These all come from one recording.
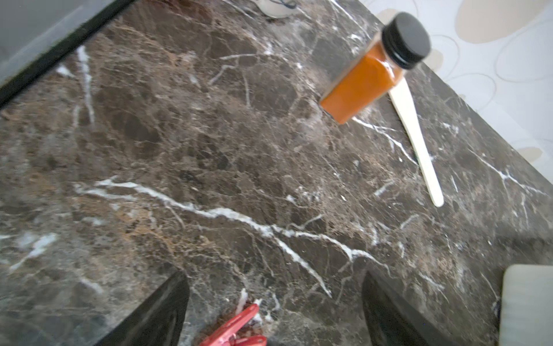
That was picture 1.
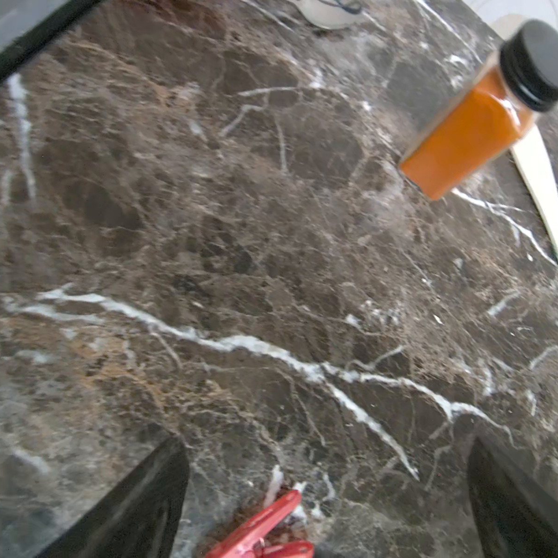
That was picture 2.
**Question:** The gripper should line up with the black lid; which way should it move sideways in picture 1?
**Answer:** Right

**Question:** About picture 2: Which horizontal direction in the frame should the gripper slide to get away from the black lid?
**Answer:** Left

